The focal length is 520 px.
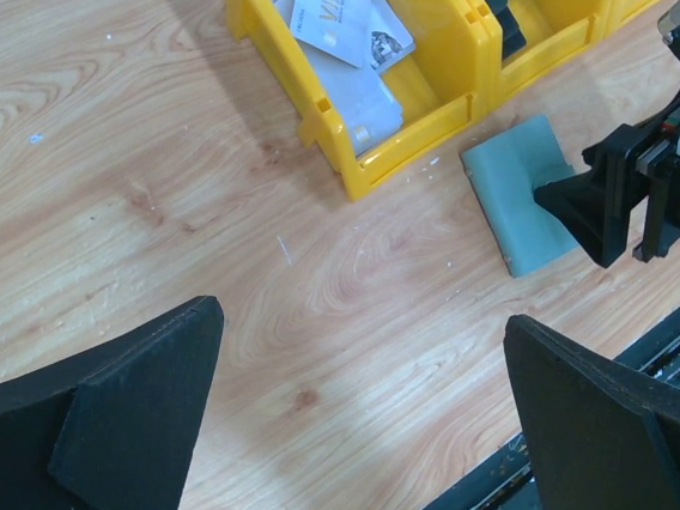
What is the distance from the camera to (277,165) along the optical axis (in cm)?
36.6

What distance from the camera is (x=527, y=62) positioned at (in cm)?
36.2

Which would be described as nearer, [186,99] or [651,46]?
[186,99]

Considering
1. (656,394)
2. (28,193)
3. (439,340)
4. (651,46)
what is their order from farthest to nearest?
(651,46) → (439,340) → (28,193) → (656,394)

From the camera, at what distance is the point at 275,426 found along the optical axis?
354mm

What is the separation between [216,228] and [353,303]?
0.358 ft

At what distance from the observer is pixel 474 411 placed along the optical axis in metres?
0.383

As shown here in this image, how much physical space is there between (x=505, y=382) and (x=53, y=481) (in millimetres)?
361

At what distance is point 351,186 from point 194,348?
0.211m

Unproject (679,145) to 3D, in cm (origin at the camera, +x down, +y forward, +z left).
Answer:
(-5.8, 26.5, -17.9)

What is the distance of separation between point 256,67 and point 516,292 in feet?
0.839

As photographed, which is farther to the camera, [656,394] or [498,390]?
[498,390]

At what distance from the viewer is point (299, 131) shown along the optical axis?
0.356 meters

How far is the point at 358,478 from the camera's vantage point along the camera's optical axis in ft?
1.190

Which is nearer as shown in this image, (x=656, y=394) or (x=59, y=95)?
(x=656, y=394)

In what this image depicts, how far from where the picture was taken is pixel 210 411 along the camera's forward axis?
0.346 metres

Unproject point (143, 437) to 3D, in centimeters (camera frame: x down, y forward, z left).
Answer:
(3.7, 10.7, 4.0)

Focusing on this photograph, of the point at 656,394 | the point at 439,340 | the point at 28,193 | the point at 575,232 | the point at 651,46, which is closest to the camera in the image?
the point at 656,394

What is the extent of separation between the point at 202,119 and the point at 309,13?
0.100 meters

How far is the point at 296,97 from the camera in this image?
351mm

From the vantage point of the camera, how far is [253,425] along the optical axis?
0.351m

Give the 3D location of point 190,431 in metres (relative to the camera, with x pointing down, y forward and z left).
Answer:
(0.047, 0.138, 0.039)

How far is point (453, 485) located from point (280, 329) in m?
0.173
